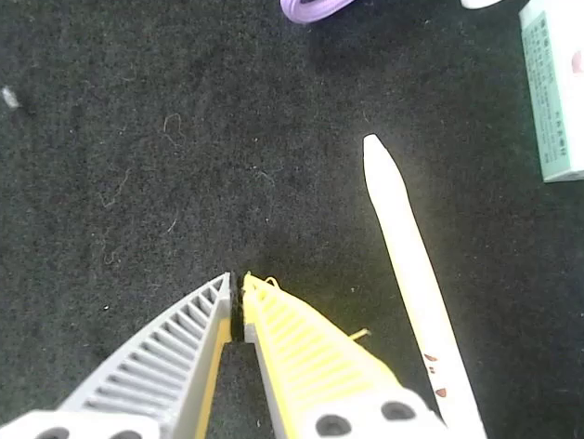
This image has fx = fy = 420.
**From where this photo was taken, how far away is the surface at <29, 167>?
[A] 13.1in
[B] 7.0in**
[B]

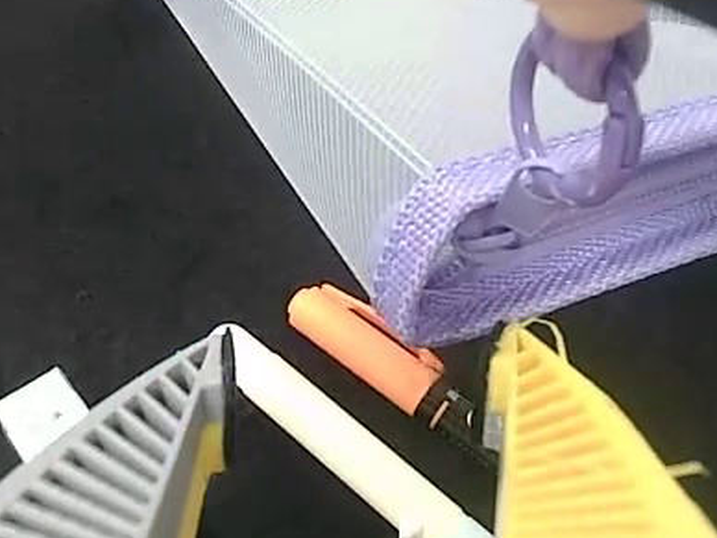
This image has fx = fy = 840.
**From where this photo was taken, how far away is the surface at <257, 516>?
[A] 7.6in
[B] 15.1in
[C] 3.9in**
[A]

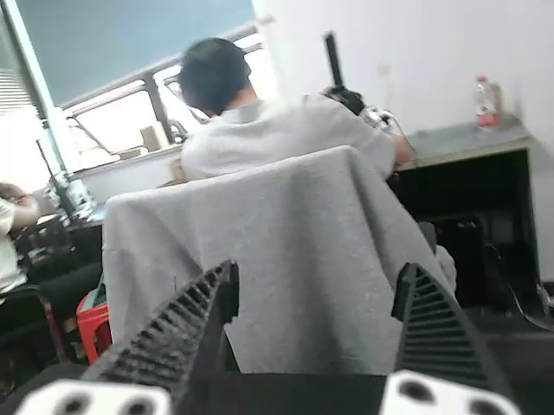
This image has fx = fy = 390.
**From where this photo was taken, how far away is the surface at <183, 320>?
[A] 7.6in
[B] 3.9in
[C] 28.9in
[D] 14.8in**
[B]

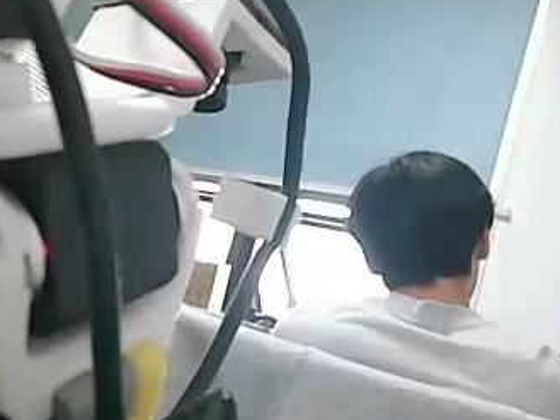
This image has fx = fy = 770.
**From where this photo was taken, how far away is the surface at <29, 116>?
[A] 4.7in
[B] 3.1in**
[A]

